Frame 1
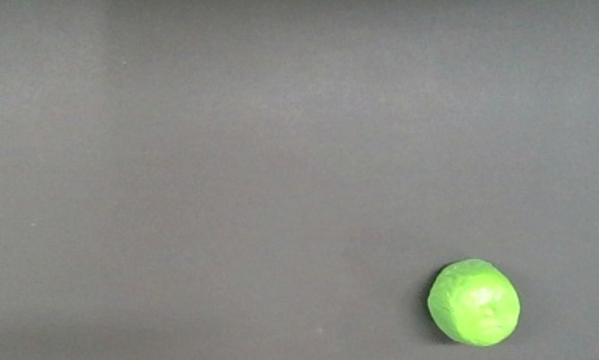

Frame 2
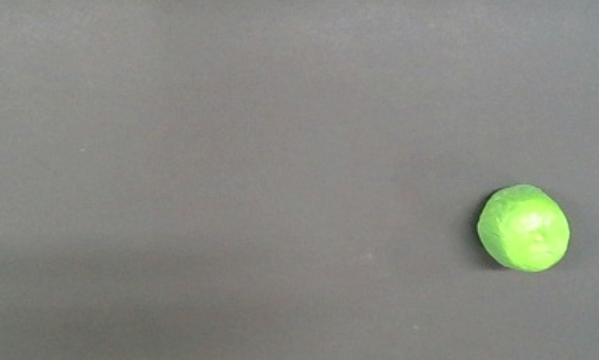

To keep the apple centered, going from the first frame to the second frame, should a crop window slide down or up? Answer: Up.
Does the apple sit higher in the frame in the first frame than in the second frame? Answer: No.
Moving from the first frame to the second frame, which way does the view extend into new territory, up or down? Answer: Down.
